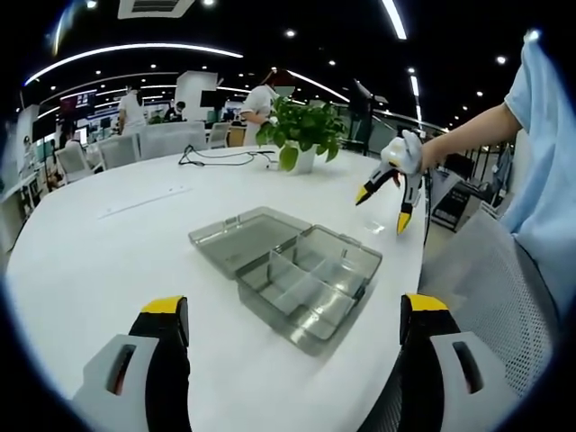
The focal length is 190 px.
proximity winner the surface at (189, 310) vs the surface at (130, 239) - the surface at (189, 310)
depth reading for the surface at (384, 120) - 4622 mm
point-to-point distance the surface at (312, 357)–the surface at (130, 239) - 342 mm
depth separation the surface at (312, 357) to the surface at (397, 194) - 554 mm
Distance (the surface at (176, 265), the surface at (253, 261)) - 125 mm
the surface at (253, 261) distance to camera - 208 mm
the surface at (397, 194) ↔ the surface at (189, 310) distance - 788 mm
